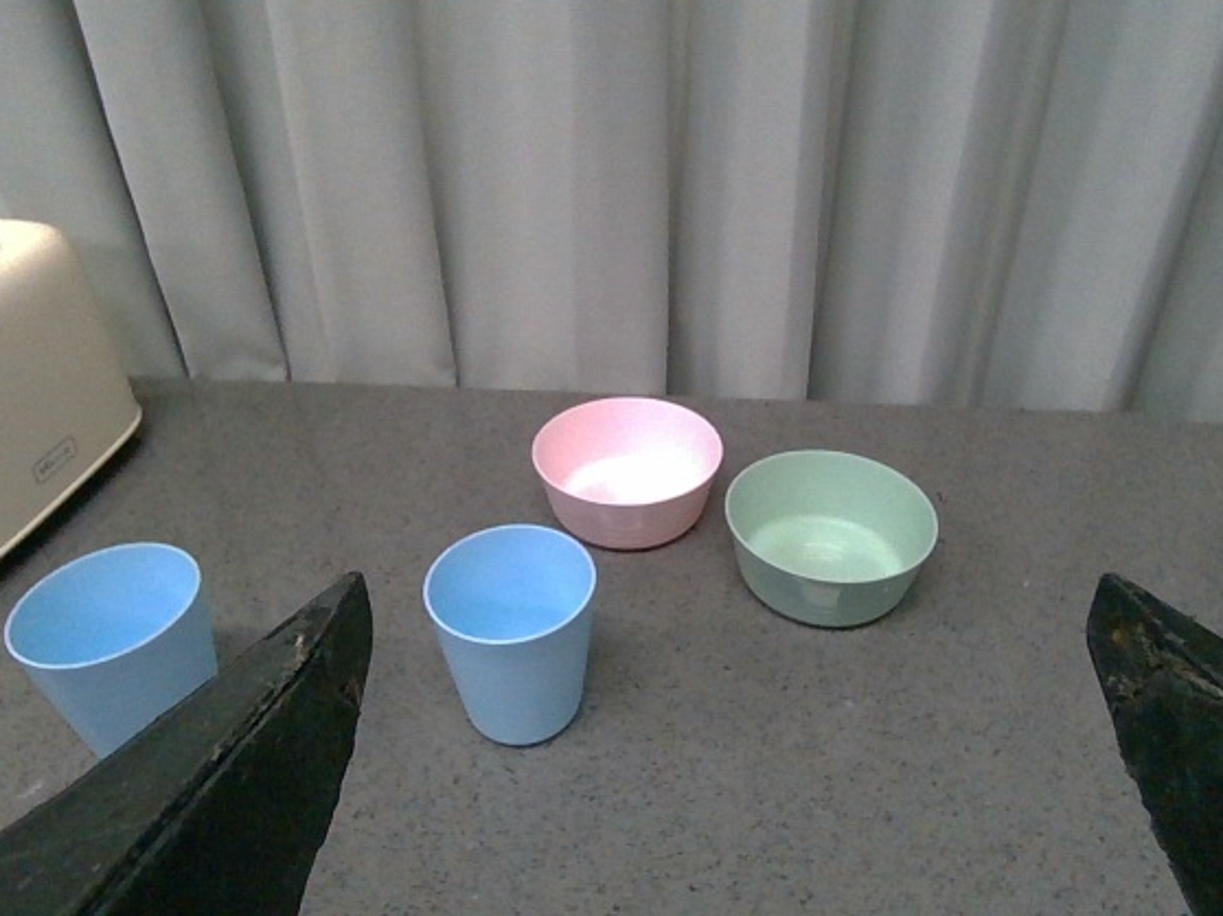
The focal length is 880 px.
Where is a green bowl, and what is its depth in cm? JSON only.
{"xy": [831, 527], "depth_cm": 54.9}
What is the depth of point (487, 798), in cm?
39.2
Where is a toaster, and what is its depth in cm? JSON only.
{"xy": [38, 406], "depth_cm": 54.3}
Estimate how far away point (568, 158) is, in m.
0.602
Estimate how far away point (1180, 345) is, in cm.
69.5
